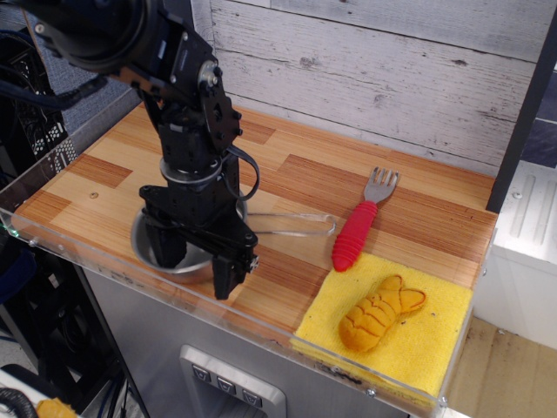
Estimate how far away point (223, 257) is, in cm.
36.3
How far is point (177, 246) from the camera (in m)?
0.419
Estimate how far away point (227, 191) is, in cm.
37.2
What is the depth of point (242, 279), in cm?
40.5
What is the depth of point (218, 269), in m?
0.371
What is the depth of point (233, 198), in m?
0.384
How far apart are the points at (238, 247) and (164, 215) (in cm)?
6.8
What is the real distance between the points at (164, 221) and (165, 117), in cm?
9.9
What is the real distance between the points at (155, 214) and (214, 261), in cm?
6.2
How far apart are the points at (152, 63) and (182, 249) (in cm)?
20.2
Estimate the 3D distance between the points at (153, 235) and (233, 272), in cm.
7.0
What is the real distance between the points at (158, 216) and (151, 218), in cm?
0.5
